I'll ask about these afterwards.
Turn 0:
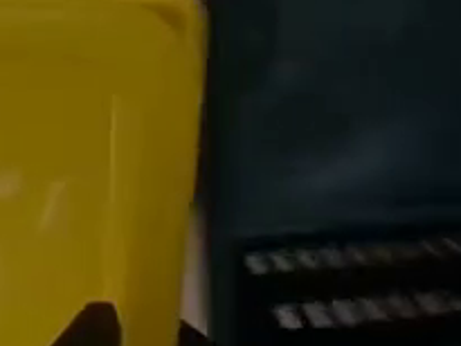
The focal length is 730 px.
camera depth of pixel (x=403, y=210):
0.222 m
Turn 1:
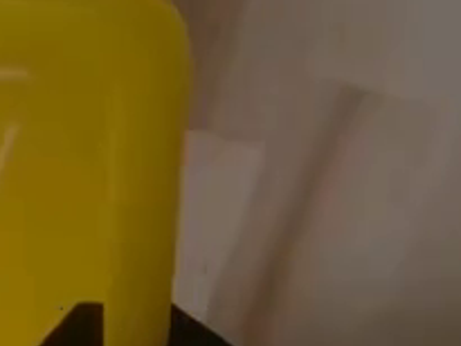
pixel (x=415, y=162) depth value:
0.237 m
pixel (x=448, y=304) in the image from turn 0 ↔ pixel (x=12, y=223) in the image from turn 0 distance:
0.103 m
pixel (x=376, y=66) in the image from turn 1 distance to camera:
0.227 m
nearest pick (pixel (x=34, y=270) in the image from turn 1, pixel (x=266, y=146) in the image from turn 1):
pixel (x=34, y=270) in the image from turn 1
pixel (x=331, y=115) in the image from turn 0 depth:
0.210 m
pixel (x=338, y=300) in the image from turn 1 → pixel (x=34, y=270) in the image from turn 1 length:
0.115 m
